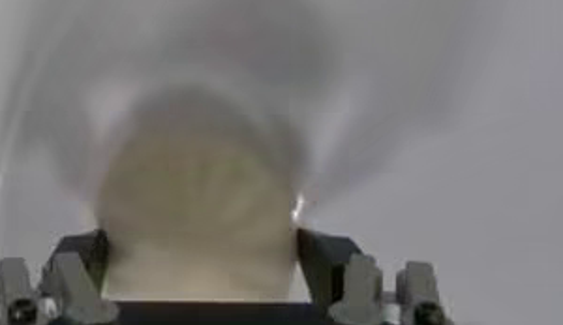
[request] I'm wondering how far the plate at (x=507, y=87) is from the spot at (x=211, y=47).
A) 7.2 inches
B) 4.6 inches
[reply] B)
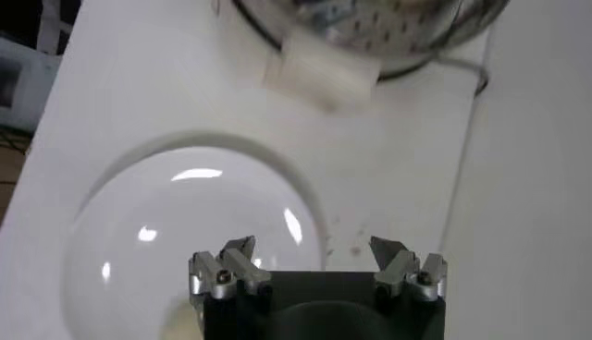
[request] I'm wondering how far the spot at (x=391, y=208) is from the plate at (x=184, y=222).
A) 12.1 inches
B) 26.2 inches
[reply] A)
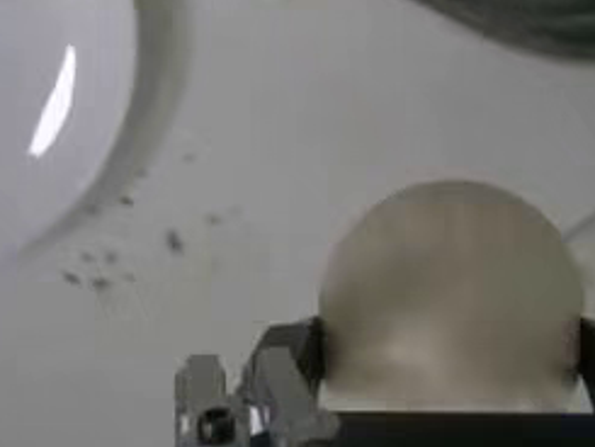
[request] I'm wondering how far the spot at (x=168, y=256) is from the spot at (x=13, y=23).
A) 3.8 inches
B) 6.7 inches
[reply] B)
